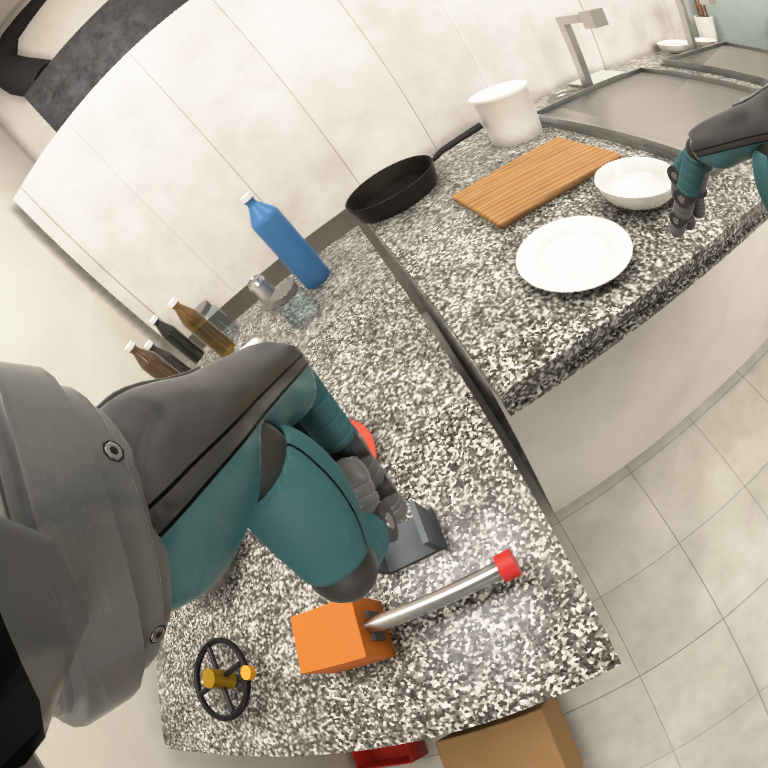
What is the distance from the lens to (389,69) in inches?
36.17

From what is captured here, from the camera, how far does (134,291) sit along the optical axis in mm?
1168

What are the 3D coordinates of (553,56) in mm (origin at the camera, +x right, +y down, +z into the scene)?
(643, -1243, 940)

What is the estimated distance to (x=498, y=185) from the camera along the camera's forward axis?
75.4 cm

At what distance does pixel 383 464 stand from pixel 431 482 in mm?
93

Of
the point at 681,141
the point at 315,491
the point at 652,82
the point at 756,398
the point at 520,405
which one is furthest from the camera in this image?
the point at 756,398

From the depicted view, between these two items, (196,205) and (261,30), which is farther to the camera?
(196,205)

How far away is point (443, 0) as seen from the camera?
0.765m

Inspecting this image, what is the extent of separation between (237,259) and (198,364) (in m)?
0.406

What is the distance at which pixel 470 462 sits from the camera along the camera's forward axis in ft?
1.643

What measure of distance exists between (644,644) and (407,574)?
929mm

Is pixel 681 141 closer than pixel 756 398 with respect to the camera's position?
Yes

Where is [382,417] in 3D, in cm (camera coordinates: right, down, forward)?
(-0.3, 5.7, 63.6)

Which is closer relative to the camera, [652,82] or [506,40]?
[652,82]

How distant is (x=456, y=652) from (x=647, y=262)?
596mm

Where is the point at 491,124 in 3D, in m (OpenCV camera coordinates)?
(0.304, -0.733, 0.858)

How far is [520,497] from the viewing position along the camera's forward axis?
0.434 m

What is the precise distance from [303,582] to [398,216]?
0.891 m

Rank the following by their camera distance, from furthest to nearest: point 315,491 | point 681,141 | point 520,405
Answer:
point 681,141 → point 520,405 → point 315,491

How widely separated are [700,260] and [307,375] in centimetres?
62.6

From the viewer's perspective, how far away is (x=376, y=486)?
0.162 meters

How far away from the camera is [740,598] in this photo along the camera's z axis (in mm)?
612

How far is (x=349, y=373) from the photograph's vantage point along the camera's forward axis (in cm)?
75.2
